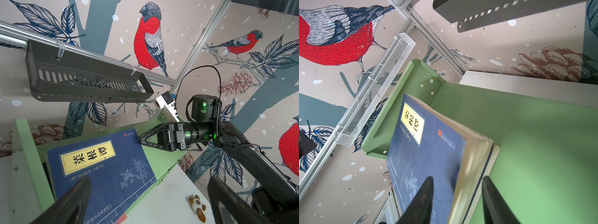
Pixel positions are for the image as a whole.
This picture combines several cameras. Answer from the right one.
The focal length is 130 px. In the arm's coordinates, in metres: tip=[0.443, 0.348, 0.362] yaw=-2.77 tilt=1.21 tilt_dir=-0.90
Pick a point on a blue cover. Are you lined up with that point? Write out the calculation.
Blue cover: at (430, 151)
Spot straight below the gripper: (494, 190)
Error right in the image ~ -0.050 m
Error up in the image ~ 0.037 m
Image right, in the arm's axes = (cos(yaw), sin(yaw)) = (cos(-2.77), sin(-2.77)) = (-0.932, -0.363)
Image up, in the arm's axes = (-sin(yaw), cos(yaw)) = (0.363, -0.932)
Move = error right * image right + error up * image up = -0.050 * (-0.932, -0.363) + 0.037 * (0.363, -0.932) = (0.060, -0.016) m
New position = tip + move = (0.443, 0.348) + (0.060, -0.016) = (0.503, 0.332) m
Distance to move = sqrt(0.060**2 + (-0.016)**2) = 0.062 m
Lined up (within 0.02 m)? 0.062 >= 0.02, so no
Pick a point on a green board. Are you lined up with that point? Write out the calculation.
Green board: at (550, 145)
Spot straight below the gripper: (494, 190)
Error right in the image ~ 0.065 m
Error up in the image ~ 0.031 m
Image right, in the arm's axes = (cos(yaw), sin(yaw)) = (cos(-2.77), sin(-2.77)) = (-0.932, -0.363)
Image up, in the arm's axes = (-sin(yaw), cos(yaw)) = (0.363, -0.932)
Move = error right * image right + error up * image up = 0.065 * (-0.932, -0.363) + 0.031 * (0.363, -0.932) = (-0.049, -0.052) m
New position = tip + move = (0.443, 0.348) + (-0.049, -0.052) = (0.394, 0.296) m
Distance to move = sqrt((-0.049)**2 + (-0.052)**2) = 0.071 m
Lined up (within 0.02 m)? 0.071 >= 0.02, so no
